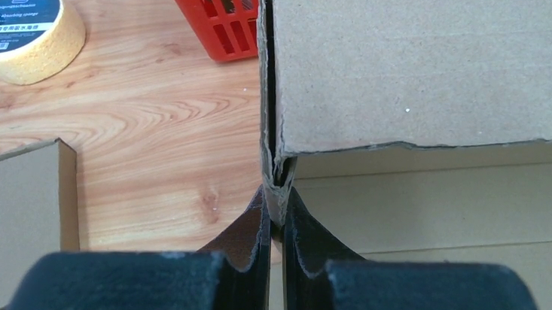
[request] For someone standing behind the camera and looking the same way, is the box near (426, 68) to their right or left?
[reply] Right
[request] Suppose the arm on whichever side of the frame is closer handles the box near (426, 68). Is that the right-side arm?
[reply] Yes
